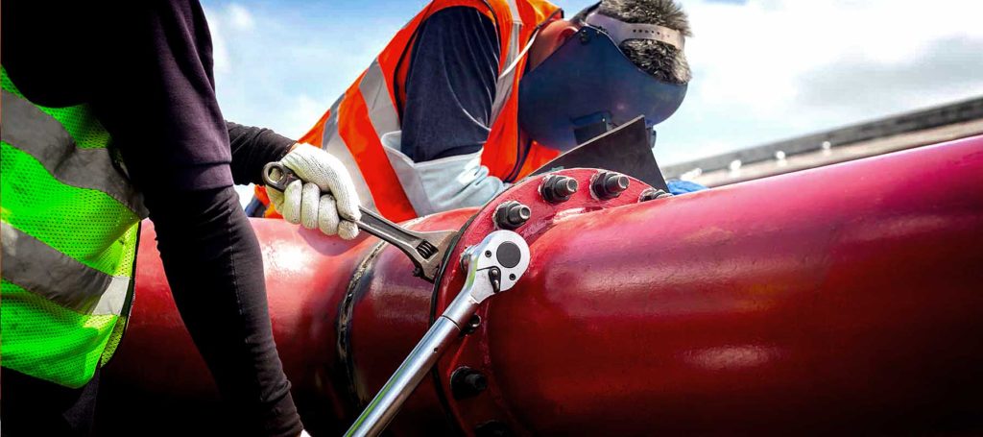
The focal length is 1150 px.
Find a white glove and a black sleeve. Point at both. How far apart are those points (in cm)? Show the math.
White glove: pixel (319, 193), depth ≈ 145.7 cm
Black sleeve: pixel (450, 84), depth ≈ 231.1 cm
Difference across the image ≈ 27.2 cm
Depth difference = 231.1 - 145.7 = 85.4 cm
Total distance = √(difference across the image² + depth difference²) = √(27.2² + 85.4²) = 89.6 cm
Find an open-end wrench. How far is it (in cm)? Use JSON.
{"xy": [384, 230], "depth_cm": 149.0}
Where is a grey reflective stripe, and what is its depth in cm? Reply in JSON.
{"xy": [345, 156], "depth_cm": 238.5}
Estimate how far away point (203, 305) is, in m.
1.254
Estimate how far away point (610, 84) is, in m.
2.452
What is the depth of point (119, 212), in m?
1.295
